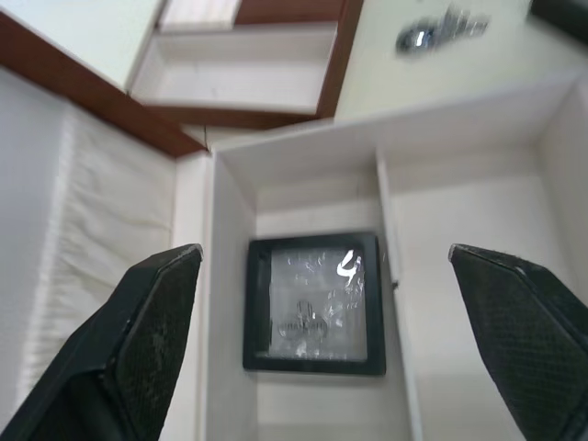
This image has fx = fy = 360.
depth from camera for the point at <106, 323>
0.062 metres

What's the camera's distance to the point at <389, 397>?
0.172 metres

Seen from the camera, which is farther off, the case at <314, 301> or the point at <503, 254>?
the case at <314, 301>

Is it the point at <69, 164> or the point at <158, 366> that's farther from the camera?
the point at <69, 164>

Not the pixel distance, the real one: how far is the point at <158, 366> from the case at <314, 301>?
0.128 metres

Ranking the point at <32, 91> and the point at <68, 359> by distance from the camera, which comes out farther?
the point at <32, 91>

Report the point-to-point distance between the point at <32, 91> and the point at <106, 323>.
0.124 metres

